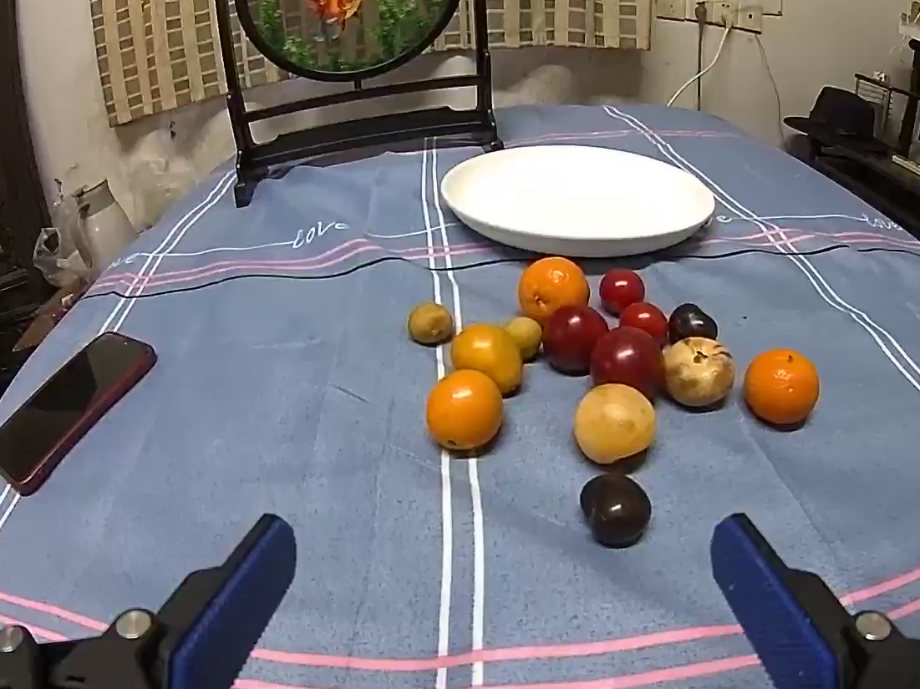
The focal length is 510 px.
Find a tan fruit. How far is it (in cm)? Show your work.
Position in the image: (615, 418)
Edge pixels: (575, 434), (652, 408)
Span in the image = √((652 − 575)² + (434 − 408)²) = 81 px
Actual span ≈ 3.8 cm
Distance = focal length × actual span / span in the image = 510 × 3.8 / 81 = 23.9 cm
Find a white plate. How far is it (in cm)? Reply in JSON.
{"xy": [554, 200], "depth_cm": 48.8}
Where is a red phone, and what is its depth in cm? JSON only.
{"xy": [72, 385], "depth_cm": 28.9}
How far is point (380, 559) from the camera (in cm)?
20.0
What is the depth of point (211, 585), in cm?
7.6
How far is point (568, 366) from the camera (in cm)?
29.0
